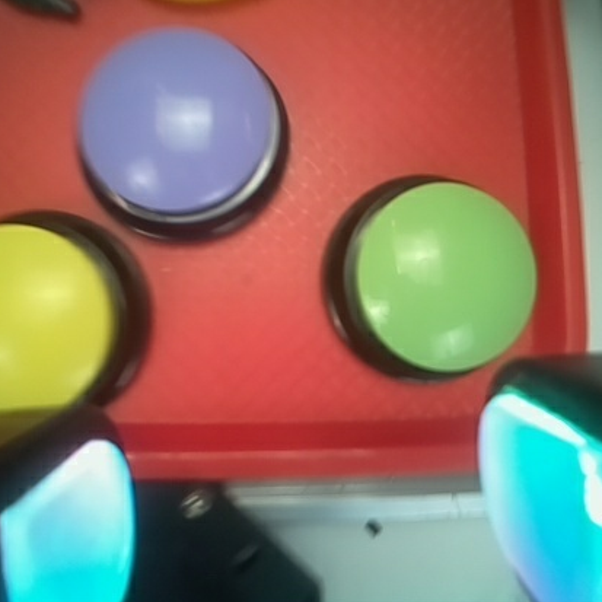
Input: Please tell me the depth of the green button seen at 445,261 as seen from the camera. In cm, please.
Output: 17.5 cm
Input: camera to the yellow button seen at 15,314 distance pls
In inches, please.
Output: 6.5 in
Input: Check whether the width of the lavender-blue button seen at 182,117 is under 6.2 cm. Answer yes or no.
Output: No
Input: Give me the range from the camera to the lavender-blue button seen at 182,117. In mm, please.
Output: 177 mm
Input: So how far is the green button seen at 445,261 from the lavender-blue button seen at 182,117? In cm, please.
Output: 11.0 cm
